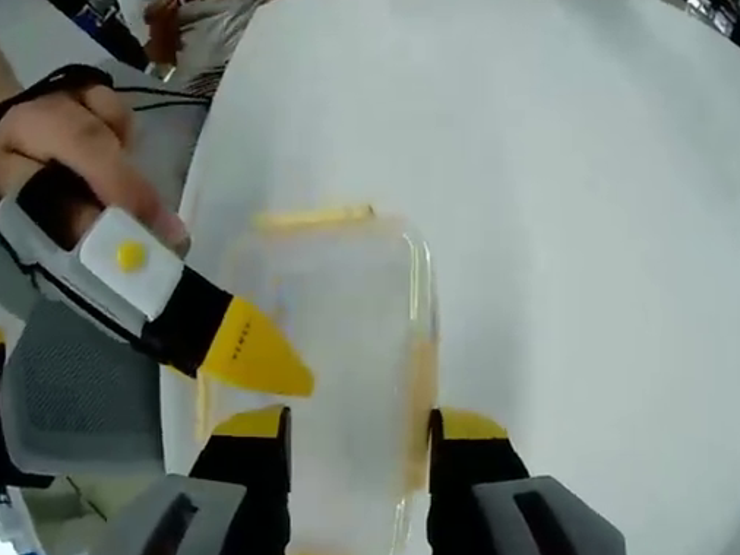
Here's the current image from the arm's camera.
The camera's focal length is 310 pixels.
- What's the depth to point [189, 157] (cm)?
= 30.2
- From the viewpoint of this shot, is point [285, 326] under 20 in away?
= Yes
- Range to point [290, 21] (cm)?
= 32.0
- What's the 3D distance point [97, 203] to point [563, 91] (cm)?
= 32.4
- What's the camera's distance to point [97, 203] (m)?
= 0.067
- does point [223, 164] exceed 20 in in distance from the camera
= No
